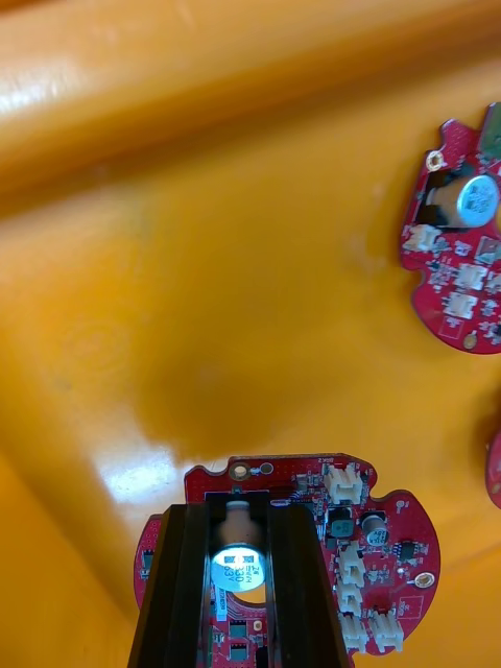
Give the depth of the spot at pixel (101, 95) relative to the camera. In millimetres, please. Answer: around 114 millimetres
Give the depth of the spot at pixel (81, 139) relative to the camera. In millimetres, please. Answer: around 117 millimetres
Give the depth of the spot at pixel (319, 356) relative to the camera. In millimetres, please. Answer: around 163 millimetres
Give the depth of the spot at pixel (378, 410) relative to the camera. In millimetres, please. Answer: around 181 millimetres
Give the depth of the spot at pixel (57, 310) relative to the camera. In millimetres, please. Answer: around 134 millimetres
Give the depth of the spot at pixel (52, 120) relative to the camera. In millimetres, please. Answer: around 114 millimetres
